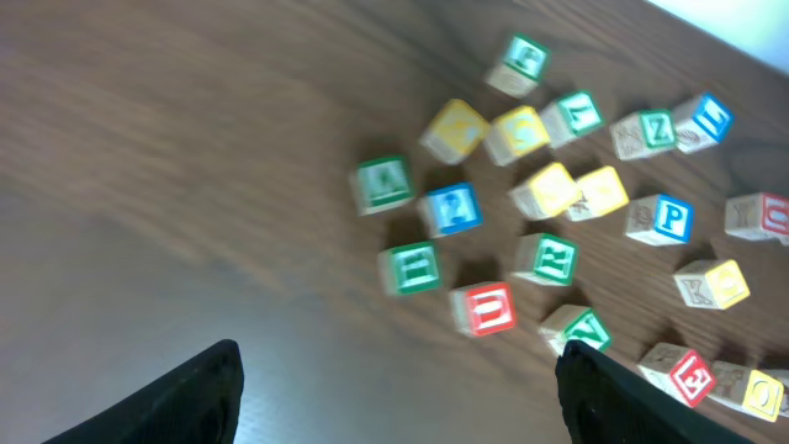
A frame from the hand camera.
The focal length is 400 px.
Would the cube at (658, 213) be in the half of this photo touching the neighbouring image if the neighbour went on the right? -> Yes
Sweeping your eyes left to right across the picture, which one do you see second, the cube at (658, 213) or the wooden block at (483, 307)? -> The cube
